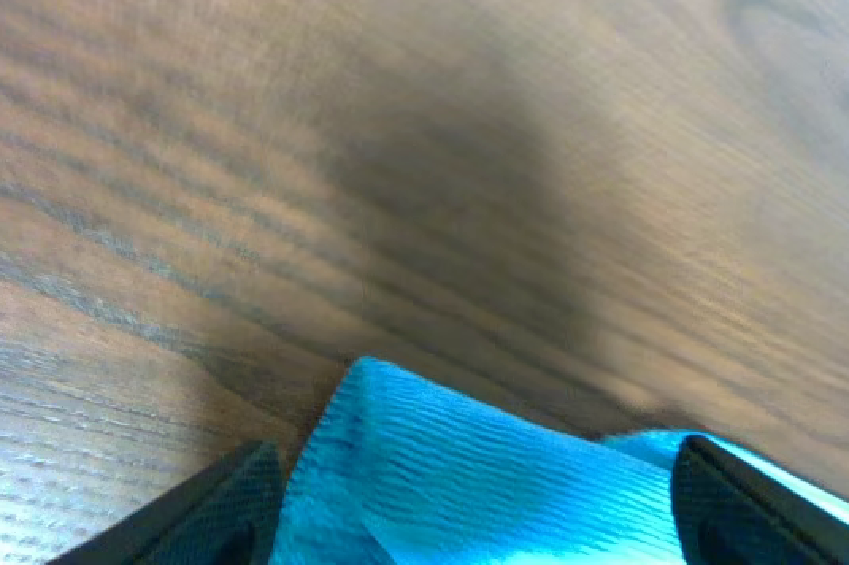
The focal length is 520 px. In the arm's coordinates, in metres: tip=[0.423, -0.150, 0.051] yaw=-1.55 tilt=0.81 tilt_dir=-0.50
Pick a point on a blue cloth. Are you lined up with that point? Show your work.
Blue cloth: pixel (437, 483)
Going straight down, the gripper lands at: (388, 444)
Gap right in the image: about 0.013 m
Gap up in the image: about -0.009 m
Image right, in the arm's axes = (cos(yaw), sin(yaw)) = (cos(-1.55), sin(-1.55)) = (0.021, -1.000)
Image up, in the arm's axes = (-sin(yaw), cos(yaw)) = (1.000, 0.021)
Move = gap right * image right + gap up * image up = 0.013 * (0.021, -1.000) + (-0.009) * (1.000, 0.021) = (-0.009, -0.013) m
Target = tip + move = (0.423, -0.150) + (-0.009, -0.013) = (0.414, -0.163) m
Distance to move = sqrt((-0.009)^2 + (-0.013)^2) = 0.016 m
Lined up (within 0.02 m)? 0.016 < 0.02, so yes
